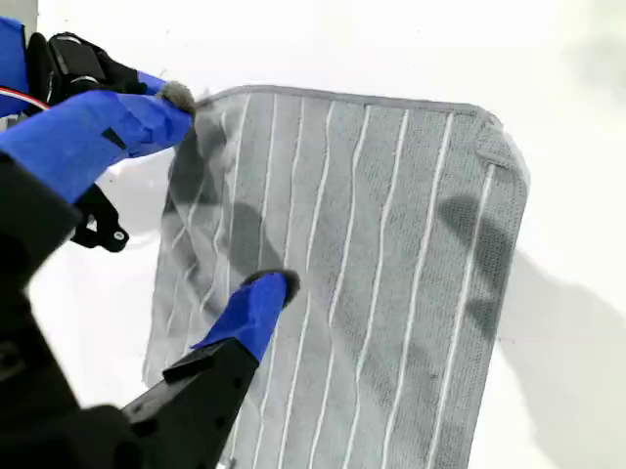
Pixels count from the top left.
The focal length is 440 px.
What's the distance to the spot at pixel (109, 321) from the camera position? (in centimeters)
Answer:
Depth: 48.8 cm.
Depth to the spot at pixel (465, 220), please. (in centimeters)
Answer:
It's roughly 22.4 cm from the lens.
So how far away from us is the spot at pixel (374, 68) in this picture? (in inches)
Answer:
About 9.9 in.
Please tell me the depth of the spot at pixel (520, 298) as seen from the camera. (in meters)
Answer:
Roughly 0.209 m from the viewpoint.
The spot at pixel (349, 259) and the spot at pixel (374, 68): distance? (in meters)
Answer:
It comes to 0.112 m.
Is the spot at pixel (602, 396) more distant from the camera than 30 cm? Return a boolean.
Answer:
false
